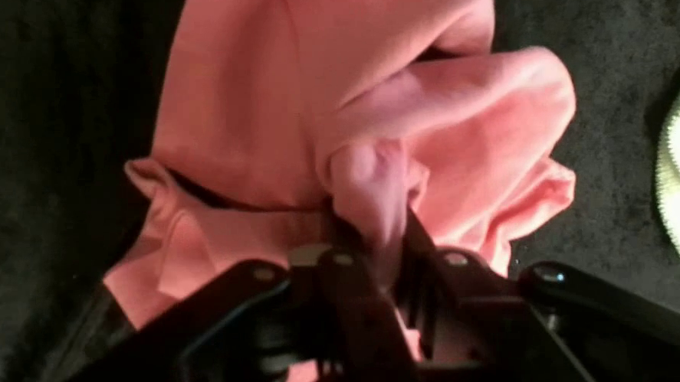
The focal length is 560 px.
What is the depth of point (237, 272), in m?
0.12
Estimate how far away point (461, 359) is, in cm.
10.6
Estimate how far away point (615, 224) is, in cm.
29.3
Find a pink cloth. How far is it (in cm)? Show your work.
Location: (312, 115)
Edges: (159, 111), (552, 54)
Span in the image = √((552 − 159)² + (111 − 54)²) = 397 px
Real span ≈ 11.2 cm
Depth = focal length × real span ÷ span in the image = 560 × 11.2 ÷ 397 = 15.8 cm
